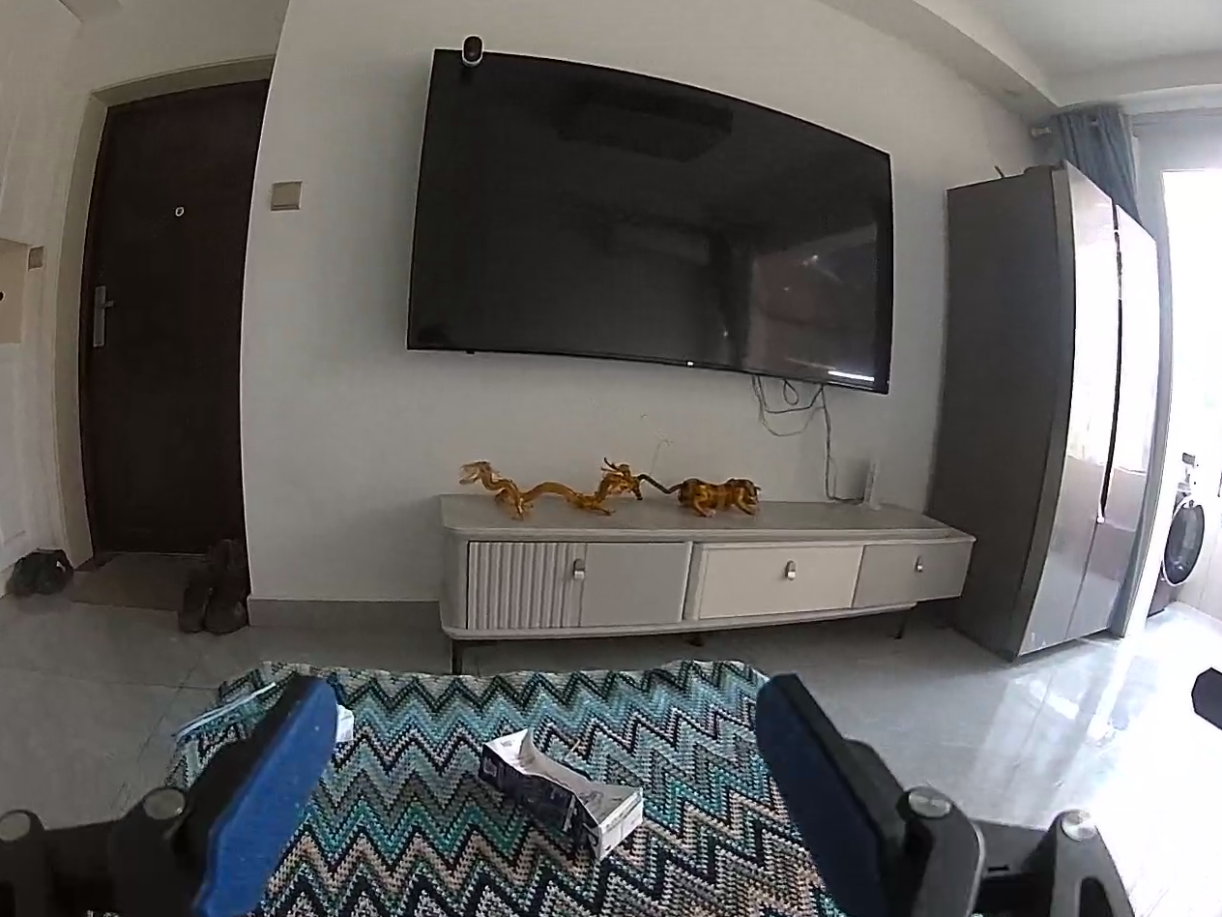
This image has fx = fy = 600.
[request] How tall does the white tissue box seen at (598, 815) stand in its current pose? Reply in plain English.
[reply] It's 3.7cm tall.
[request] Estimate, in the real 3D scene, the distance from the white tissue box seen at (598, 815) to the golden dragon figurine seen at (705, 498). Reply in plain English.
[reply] approx 137.1cm
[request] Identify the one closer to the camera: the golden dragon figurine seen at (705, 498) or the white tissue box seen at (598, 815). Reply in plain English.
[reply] The white tissue box is closest.
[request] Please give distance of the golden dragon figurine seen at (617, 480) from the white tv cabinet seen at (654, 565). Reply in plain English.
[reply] Approximately 26.3cm.
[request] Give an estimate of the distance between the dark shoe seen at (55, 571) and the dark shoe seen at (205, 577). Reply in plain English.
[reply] That's roughly 78.5cm.
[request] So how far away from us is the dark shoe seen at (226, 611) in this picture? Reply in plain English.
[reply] Roughly 160.4cm from the viewpoint.
